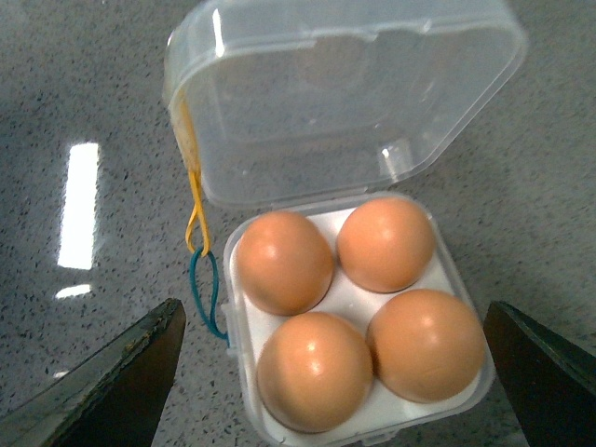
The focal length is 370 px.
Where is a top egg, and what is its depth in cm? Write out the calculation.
Position in the image: (284, 258)
Endpoints: (285, 211), (285, 315)
Size in the image = 315 - 211 = 104 px
Real size: about 4.2 cm
Depth = focal length * real size / size in the image = 370 * 4.2 / 104 = 14.9 cm
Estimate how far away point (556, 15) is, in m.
0.33
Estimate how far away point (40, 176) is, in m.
0.22
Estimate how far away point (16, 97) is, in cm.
25.5
